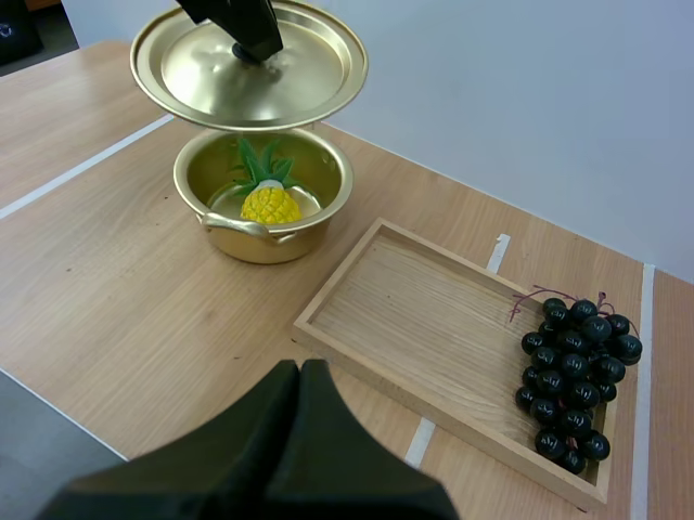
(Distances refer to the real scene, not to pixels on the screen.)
Euclidean distance point (675, 94) to point (598, 111):
6 centimeters
point (606, 160) distance from lens:
44 centimeters
range to point (620, 199):
46 centimeters
point (620, 199) to point (606, 160) dist:
5 centimeters
